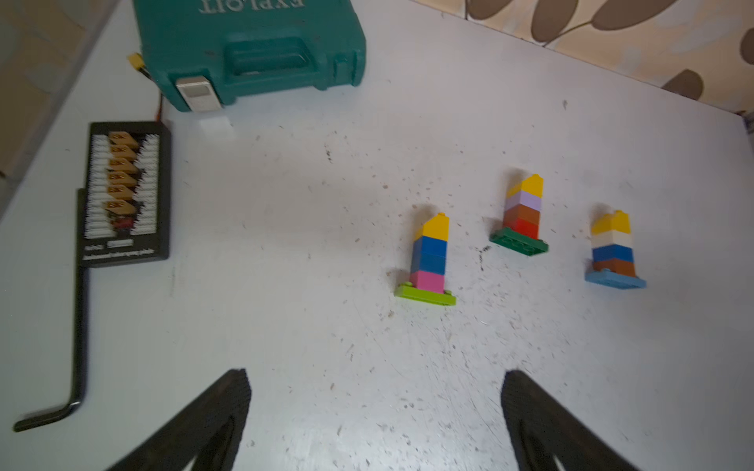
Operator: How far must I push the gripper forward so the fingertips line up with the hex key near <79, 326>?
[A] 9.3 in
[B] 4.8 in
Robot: B
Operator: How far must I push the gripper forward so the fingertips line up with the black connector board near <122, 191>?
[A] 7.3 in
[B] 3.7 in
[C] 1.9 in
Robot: A
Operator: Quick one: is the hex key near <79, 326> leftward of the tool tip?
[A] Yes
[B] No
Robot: A
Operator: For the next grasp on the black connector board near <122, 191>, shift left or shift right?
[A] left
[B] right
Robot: A
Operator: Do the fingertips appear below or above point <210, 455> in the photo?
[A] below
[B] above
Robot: B
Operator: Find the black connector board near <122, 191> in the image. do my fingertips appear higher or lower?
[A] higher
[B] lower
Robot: B
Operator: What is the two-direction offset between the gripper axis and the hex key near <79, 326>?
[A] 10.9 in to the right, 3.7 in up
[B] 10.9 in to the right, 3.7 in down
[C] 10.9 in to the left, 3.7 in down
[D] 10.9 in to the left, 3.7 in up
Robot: C
